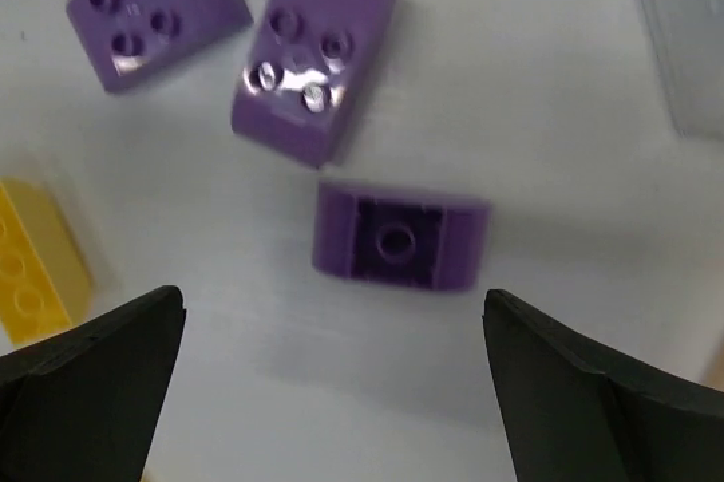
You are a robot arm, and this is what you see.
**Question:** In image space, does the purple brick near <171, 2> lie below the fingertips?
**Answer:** no

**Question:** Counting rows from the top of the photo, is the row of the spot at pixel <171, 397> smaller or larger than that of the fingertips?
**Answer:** larger

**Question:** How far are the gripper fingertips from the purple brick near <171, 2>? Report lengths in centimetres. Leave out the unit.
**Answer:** 11.3

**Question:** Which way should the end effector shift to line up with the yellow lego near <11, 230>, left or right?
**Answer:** left

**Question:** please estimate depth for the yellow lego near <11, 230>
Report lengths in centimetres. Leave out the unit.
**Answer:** 20.0

